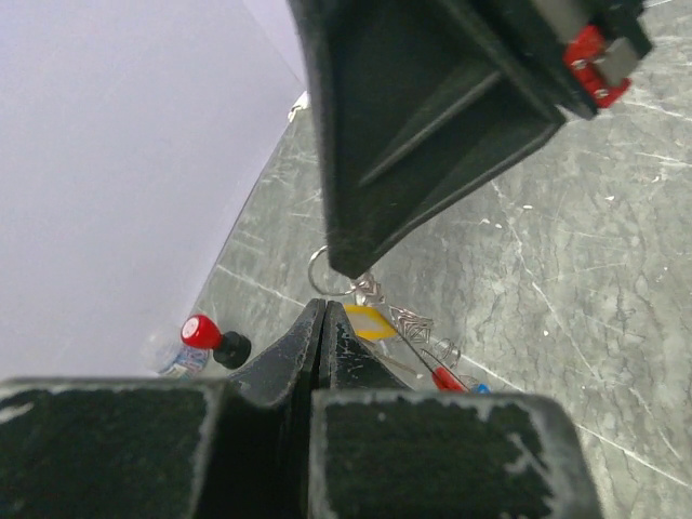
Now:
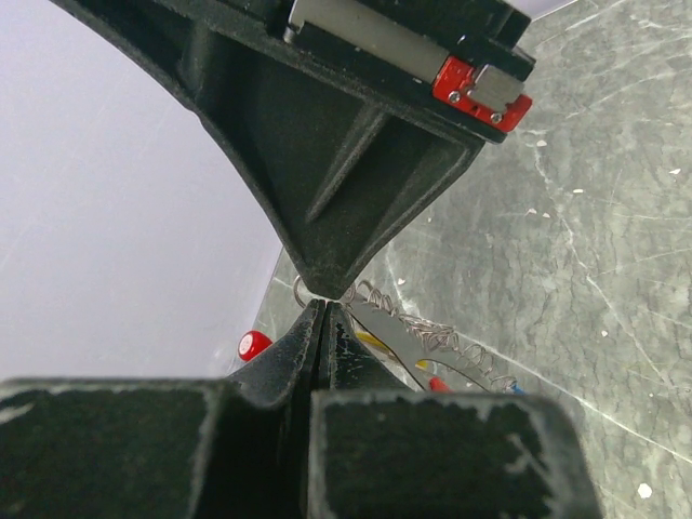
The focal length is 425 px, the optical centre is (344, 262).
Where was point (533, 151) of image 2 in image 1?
hidden
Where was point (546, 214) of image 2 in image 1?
[498, 225]
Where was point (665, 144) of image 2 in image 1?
[602, 174]
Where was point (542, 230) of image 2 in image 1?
[494, 239]
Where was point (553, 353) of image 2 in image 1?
[499, 349]
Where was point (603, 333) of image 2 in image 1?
[545, 333]
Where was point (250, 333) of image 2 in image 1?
[196, 317]
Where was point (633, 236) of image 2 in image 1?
[573, 250]
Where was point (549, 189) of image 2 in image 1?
[502, 203]
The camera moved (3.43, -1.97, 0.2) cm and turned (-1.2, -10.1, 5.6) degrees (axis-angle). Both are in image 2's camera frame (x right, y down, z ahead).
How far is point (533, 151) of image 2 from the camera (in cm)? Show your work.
Match in image 1: hidden, so can't triangulate
Estimated depth ≈ 41.2 cm
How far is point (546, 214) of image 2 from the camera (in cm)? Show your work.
Match in image 1: (498, 225)
Lens distortion: small
Corrected for the turn = (498, 225) rotated by (1.2, 10.1, -5.6) degrees = (585, 192)
Disparity in x = 585 - 546 = 39 px
Pixels from centre = 585 - 344 = 241 px
Depth = (focal length * move right - pixels from centre * move ahead) / disparity = (425 * 3.43 - 241 * 0.2) / 39 = (1457.75 - 48.2) / 39 = 1409.55 / 39 = 36.1 cm
